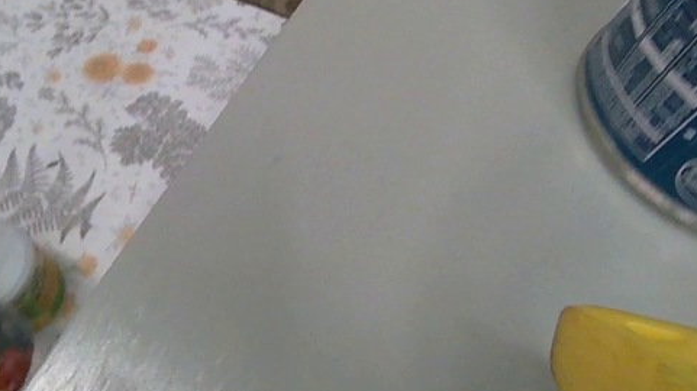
Once the photo is flipped left to right, which side of the frame holds the floor cans at pixel (18,290), right or left?

right

Which thirds line could the blue can at pixel (670,102) reach without crossing the centre of the frame: left or right?

right

Rotate the picture so its left edge becomes the top. Is the blue can at pixel (670,102) now below or above the floor cans at pixel (18,290)?

below

